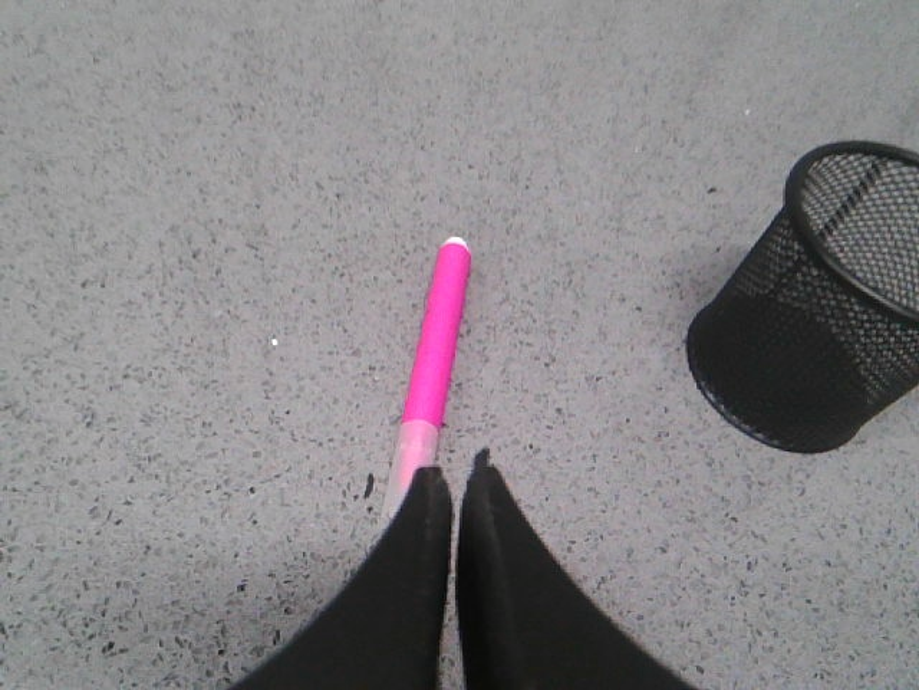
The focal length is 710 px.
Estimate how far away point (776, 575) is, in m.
0.269
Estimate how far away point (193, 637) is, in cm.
22.7
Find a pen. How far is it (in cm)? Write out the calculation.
Pixel: (428, 384)
Opposite edges: (410, 375), (448, 383)
Apparent size = √((448 - 410)² + (383 - 375)²) = 39 px
True size ≈ 1.5 cm
Depth = focal length · true size / apparent size = 710 · 1.5 / 39 = 27.3 cm
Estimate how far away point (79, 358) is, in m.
0.276
